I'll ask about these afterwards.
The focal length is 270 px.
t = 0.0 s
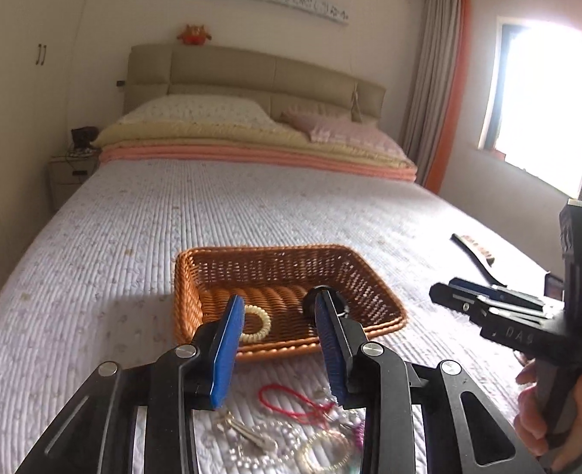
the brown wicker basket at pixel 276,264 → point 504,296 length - 12.6 in.
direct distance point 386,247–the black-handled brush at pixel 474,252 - 13.9 in.
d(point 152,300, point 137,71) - 63.0 in.
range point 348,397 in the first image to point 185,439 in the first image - 1.9 in.
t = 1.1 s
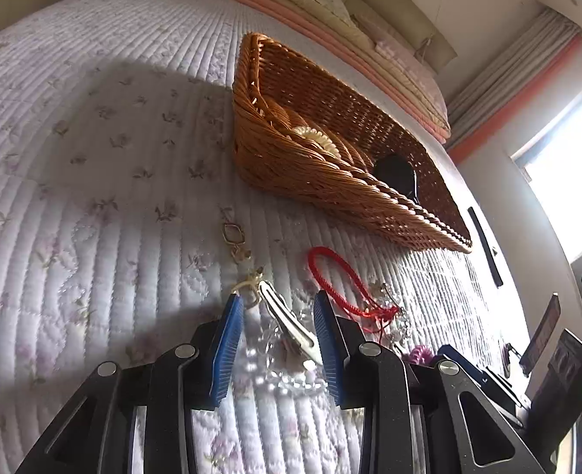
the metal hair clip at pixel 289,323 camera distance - 5.5 in.
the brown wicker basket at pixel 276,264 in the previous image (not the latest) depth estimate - 16.3 in.
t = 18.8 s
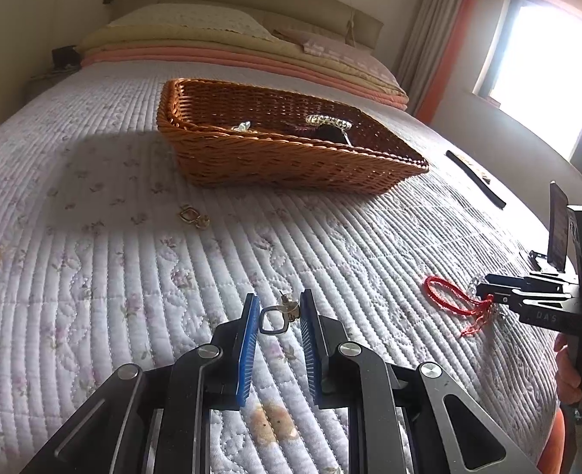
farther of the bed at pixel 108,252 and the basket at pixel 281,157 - The basket.
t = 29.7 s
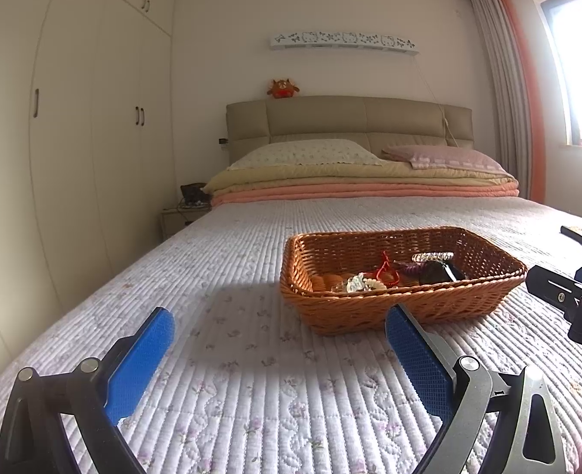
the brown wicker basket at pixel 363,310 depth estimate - 8.9 in.
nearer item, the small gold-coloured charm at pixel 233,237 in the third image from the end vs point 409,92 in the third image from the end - The small gold-coloured charm at pixel 233,237 in the third image from the end.
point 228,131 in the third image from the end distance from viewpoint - 7.9 in.
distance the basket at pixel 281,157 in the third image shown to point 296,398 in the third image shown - 6.6 in.
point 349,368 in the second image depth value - 3.0 in.
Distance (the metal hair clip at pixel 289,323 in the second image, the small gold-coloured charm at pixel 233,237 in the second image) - 2.3 in.
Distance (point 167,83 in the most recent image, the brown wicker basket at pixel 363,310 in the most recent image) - 87.6 in.
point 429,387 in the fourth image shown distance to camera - 2.7 in.
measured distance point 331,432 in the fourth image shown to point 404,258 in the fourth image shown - 11.4 in.
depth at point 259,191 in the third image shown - 9.4 in.
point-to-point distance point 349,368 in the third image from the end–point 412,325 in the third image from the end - 6.6 in.
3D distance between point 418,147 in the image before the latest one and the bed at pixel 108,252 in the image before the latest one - 29.7 in.
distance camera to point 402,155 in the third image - 12.0 in.
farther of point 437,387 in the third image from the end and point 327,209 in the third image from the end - Point 327,209 in the third image from the end.
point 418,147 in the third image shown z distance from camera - 26.0 in.
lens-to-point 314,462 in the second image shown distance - 4.0 in.
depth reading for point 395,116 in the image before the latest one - 40.8 in.
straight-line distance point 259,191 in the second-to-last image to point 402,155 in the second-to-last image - 7.6 in.
